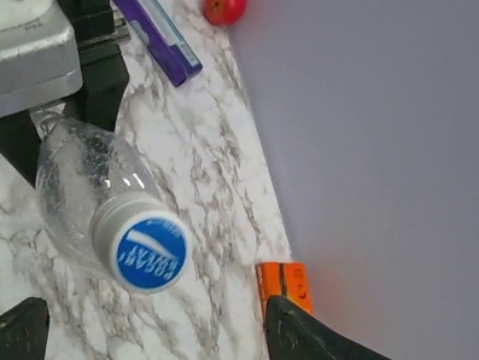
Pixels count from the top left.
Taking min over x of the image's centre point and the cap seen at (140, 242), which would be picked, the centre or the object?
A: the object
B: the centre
A
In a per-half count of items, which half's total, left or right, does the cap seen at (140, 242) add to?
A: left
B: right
A
